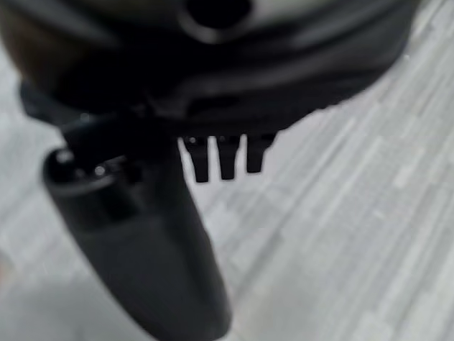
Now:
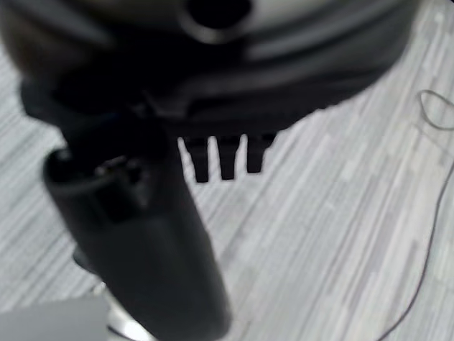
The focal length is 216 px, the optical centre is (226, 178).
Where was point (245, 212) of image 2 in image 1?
[284, 213]
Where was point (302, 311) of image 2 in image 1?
[340, 325]
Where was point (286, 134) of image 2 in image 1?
[333, 135]
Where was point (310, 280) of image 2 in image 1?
[352, 293]
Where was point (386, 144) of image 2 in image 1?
[448, 150]
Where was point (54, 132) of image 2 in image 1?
hidden
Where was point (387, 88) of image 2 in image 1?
[451, 88]
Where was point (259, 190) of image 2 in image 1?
[300, 192]
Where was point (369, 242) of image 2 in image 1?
[423, 259]
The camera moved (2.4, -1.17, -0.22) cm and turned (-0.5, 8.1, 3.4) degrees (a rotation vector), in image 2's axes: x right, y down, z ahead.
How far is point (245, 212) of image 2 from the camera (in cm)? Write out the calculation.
Same point in image 1: (284, 213)
Lens distortion: small
With the camera's turn undone = (284, 213) rotated by (0.5, -8.1, -3.4) degrees = (254, 208)
Parallax in x = 254 - 245 = 9 px, too small to triangulate
Depth: about 59.1 cm
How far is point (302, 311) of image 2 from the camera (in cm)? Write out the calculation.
Same point in image 1: (340, 325)
Lens distortion: small
With the camera's turn undone = (340, 325) rotated by (0.5, -8.1, -3.4) degrees = (311, 308)
Parallax in x = 311 - 302 = 9 px, too small to triangulate
Depth: about 56.8 cm
